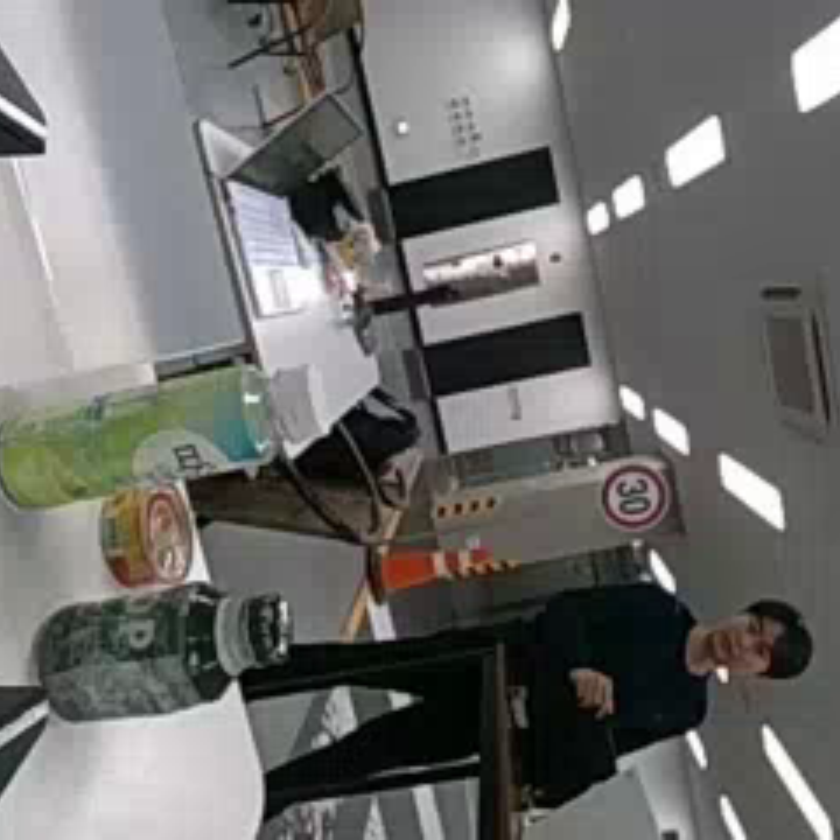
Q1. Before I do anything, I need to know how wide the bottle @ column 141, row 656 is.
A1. 6.2 centimetres

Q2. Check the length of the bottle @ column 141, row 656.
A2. 13.5 centimetres

